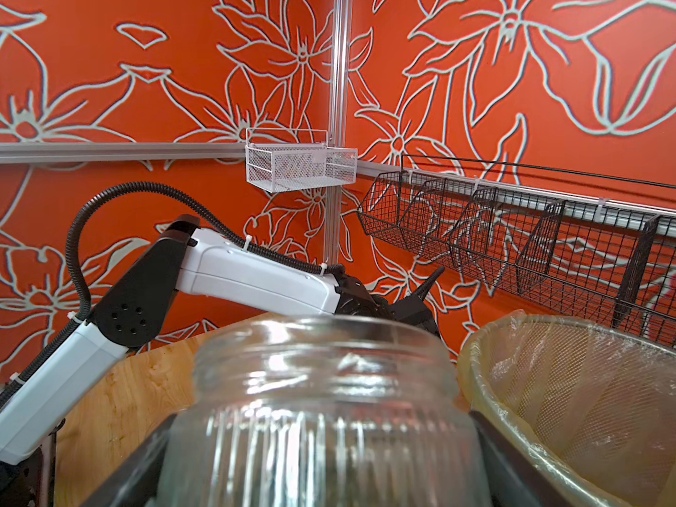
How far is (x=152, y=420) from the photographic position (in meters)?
0.570

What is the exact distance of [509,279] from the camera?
0.639 metres

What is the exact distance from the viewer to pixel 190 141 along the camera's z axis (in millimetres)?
716

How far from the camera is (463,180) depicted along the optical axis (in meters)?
0.651

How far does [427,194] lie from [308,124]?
39.2cm

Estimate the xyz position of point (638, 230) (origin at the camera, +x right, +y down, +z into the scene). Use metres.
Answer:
(0.431, -0.032, 0.479)

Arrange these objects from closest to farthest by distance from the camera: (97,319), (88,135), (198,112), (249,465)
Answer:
(249,465), (97,319), (88,135), (198,112)

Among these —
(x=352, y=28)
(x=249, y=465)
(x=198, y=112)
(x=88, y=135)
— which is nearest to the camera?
(x=249, y=465)

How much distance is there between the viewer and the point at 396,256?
872 mm

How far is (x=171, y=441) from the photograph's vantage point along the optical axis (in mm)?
71

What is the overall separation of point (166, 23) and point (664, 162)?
2.834ft

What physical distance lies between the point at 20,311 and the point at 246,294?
0.558m

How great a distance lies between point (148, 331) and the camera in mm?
362

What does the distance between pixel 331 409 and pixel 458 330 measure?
75.7 cm

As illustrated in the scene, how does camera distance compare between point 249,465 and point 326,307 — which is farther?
point 326,307

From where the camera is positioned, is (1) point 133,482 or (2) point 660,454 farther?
(2) point 660,454

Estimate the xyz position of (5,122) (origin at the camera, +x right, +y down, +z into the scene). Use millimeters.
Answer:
(-569, -208, 522)

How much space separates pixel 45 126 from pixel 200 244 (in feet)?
1.529

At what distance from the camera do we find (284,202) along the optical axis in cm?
92.1

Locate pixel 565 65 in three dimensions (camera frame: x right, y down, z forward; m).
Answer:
(0.353, -0.272, 0.508)

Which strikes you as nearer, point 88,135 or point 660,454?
point 660,454

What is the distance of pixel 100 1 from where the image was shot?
0.553 meters

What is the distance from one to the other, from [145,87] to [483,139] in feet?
2.236
